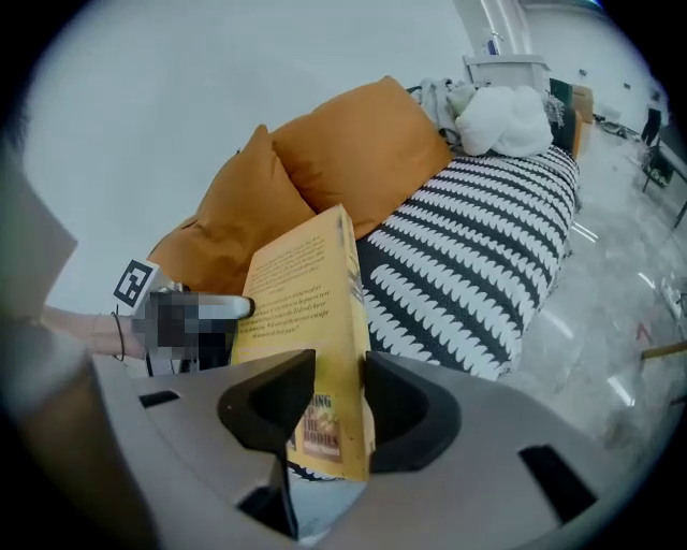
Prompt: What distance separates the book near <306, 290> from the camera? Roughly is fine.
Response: ~5 in

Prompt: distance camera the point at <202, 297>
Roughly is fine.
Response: ~6 in

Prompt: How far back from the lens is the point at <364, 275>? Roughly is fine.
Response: ~12 in

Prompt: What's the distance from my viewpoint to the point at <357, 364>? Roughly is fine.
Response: ~4 in

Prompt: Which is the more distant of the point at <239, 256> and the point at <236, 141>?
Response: the point at <236, 141>

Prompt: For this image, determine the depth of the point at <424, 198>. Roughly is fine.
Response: ~15 in

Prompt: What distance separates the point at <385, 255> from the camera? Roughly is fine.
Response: ~12 in

